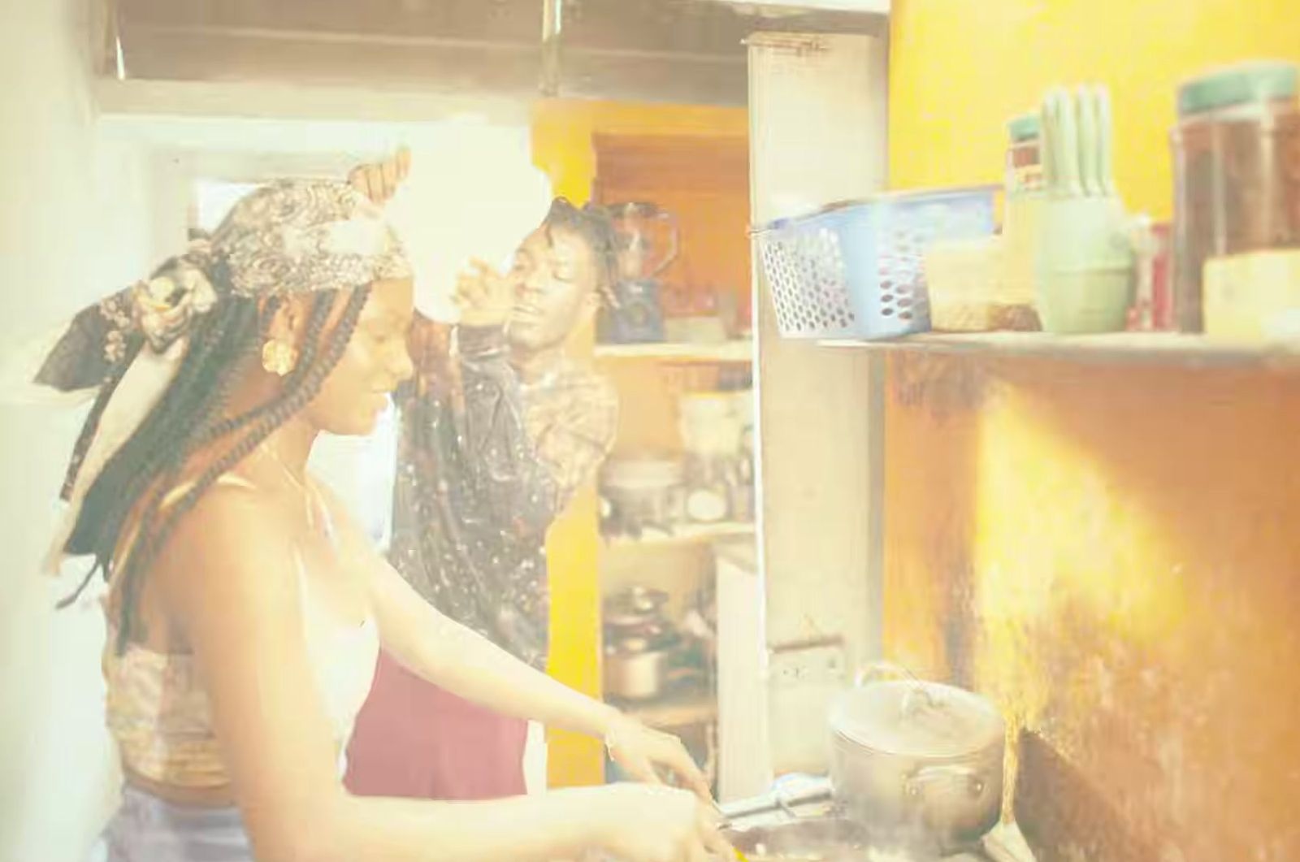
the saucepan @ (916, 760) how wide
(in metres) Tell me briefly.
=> That'd be about 0.23 meters.
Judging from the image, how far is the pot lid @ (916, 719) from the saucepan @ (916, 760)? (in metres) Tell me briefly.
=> Around 0.08 meters, point to point.
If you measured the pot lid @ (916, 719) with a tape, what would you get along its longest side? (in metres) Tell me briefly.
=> 0.21 meters.
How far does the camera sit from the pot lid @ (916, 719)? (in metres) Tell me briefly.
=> Estimated at 2.05 meters.
